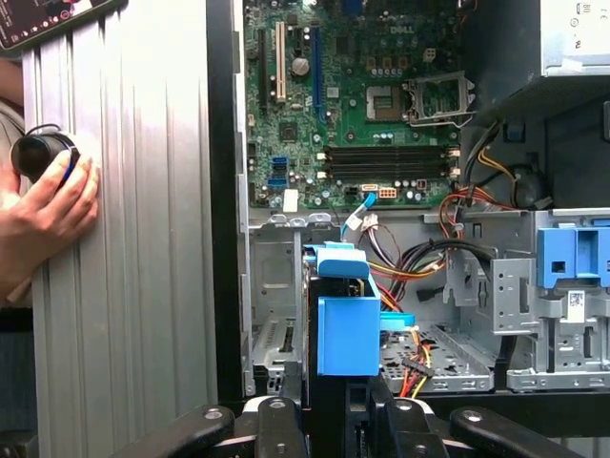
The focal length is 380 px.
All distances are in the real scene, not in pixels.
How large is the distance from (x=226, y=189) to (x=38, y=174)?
10.31 inches

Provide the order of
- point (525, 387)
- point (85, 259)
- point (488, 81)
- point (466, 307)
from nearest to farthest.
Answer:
1. point (525, 387)
2. point (488, 81)
3. point (466, 307)
4. point (85, 259)

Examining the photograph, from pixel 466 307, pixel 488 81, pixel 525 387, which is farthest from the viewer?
pixel 466 307

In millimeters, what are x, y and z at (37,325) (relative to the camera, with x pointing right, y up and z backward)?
(-327, -112, -456)

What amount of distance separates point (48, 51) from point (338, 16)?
1.154ft

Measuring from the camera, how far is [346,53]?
430 mm

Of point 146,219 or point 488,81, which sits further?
point 146,219

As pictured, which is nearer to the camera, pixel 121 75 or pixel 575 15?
pixel 575 15

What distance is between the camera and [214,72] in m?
0.28

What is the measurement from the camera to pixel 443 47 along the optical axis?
16.69 inches

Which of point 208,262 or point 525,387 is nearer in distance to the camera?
point 525,387

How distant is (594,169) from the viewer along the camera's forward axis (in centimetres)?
35.9

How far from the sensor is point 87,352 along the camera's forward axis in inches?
18.09

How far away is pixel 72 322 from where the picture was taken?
457 mm

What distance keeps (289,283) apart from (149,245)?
0.580 feet

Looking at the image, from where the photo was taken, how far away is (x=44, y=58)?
1.481 feet

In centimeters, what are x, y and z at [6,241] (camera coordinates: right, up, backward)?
(-31.9, -0.8, -39.8)

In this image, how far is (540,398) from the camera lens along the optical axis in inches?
11.20

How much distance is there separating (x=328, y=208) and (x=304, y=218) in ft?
0.46

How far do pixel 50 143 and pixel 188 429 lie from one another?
427 mm

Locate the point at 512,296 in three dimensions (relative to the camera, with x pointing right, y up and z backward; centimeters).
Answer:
(16.2, -4.9, -29.3)

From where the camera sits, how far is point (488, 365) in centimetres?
33.8

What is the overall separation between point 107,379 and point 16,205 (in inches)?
9.00
